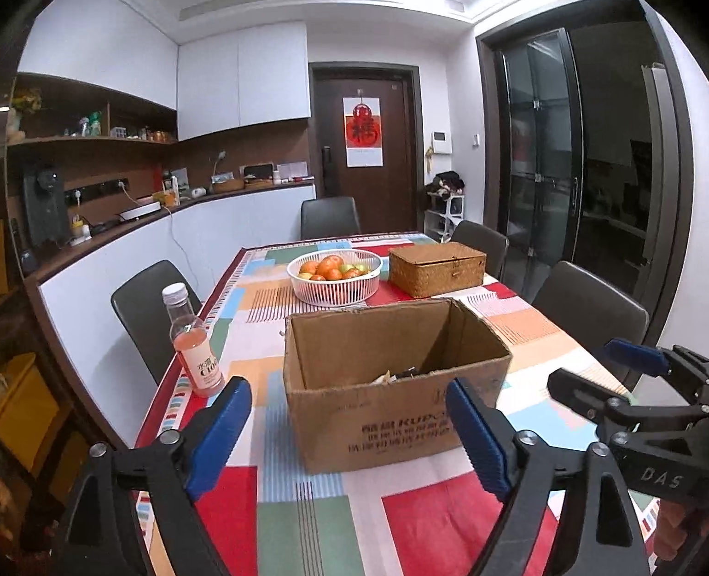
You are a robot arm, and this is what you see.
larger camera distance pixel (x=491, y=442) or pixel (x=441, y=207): pixel (x=441, y=207)
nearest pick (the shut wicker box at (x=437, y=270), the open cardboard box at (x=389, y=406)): the open cardboard box
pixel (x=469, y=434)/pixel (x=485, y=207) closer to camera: pixel (x=469, y=434)
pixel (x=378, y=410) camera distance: 0.252 metres
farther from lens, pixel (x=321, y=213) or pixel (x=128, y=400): pixel (x=321, y=213)
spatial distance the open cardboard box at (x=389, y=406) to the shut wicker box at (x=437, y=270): 0.515 metres
